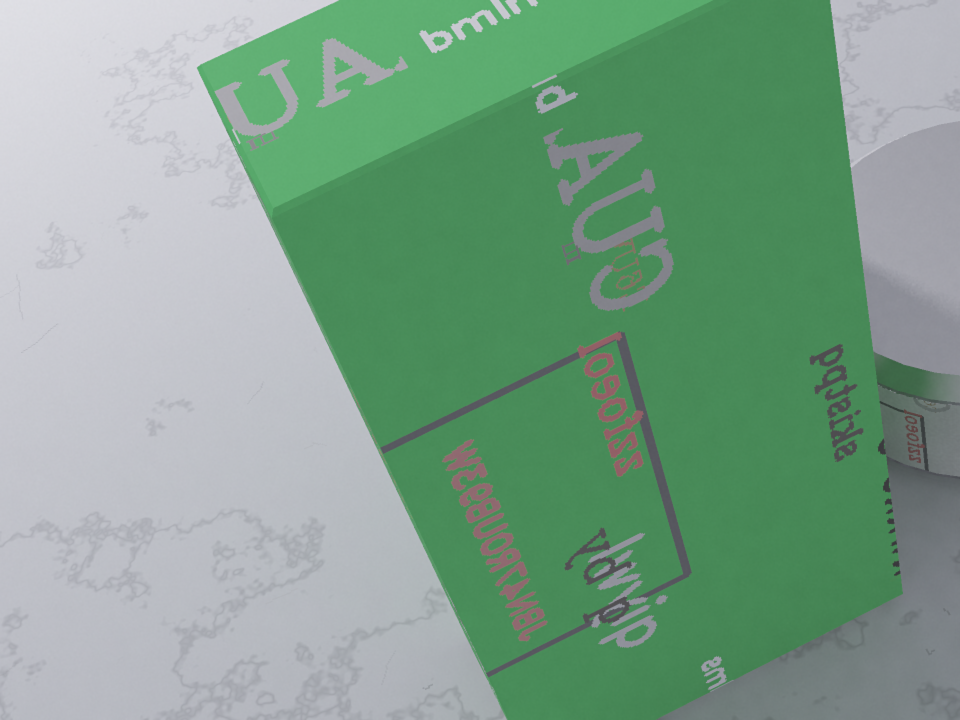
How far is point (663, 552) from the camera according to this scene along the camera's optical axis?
0.332 m

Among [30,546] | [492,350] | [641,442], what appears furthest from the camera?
[30,546]

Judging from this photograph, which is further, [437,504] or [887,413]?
[887,413]

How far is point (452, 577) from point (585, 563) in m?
0.027

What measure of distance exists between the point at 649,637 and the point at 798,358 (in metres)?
0.071

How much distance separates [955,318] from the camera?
375 millimetres

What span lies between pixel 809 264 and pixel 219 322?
224 mm

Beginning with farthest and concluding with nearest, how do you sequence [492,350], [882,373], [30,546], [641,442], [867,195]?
[30,546] > [867,195] > [882,373] > [641,442] > [492,350]

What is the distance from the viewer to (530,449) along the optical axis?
11.71 inches

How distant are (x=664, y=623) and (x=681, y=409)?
6.0 centimetres

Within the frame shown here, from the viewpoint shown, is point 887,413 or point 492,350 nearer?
point 492,350

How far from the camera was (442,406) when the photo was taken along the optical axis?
282 millimetres

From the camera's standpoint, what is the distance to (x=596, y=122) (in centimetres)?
25.6

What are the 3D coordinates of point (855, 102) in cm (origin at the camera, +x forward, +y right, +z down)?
(47.5, 10.1, -6.9)

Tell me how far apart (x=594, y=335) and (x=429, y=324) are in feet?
0.100

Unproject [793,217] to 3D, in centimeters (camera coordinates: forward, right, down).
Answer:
(28.5, 5.0, -2.3)

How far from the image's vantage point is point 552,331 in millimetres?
281

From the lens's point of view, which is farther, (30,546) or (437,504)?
(30,546)

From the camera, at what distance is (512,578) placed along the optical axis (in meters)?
0.319

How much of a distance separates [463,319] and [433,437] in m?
0.024

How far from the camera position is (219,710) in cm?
39.9

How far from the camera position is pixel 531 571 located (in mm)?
320

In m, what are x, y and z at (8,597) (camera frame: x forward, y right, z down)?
(0.435, -0.116, 0.058)
